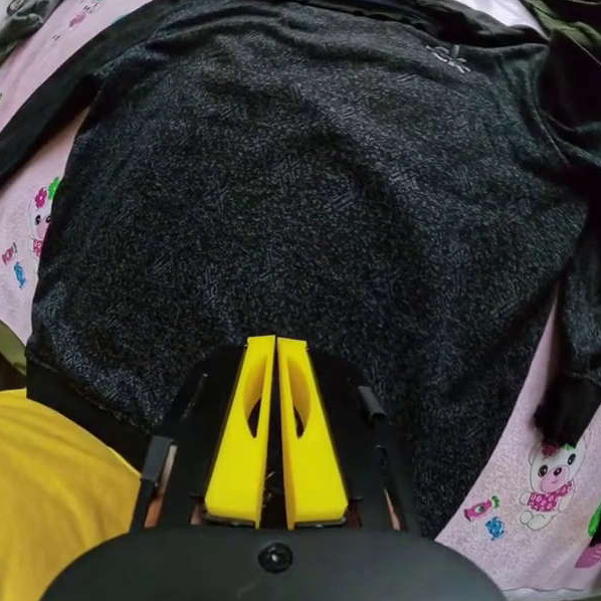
Prompt: Tell me which of the surface at <113, 553> and the surface at <167, 138> is more distant from the lens.
A: the surface at <167, 138>
B: the surface at <113, 553>
Response: A

Prompt: Distance from camera to the surface at <92, 165> minus distance to the surface at <494, 238>: what is it?
A: 68 millimeters
B: 34 millimeters
Response: B

Prompt: Need depth of the surface at <212, 91> from the camera.
A: 247 millimeters
B: 117 millimeters
Response: A

